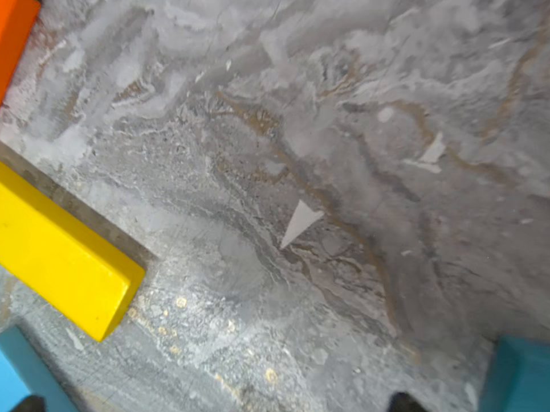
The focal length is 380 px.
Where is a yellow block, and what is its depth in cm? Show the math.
Location: (23, 229)
Edge pixels: (12, 273), (62, 209)
Apparent size = sqrt((62 - 12)^2 + (273 - 209)^2) = 81 px
Physical size ≈ 3.2 cm
Distance from the camera = focal length * physical size / apparent size = 380 * 3.2 / 81 = 15.0 cm
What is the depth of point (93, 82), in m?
0.158
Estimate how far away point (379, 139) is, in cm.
13.4
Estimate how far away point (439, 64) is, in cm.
12.8
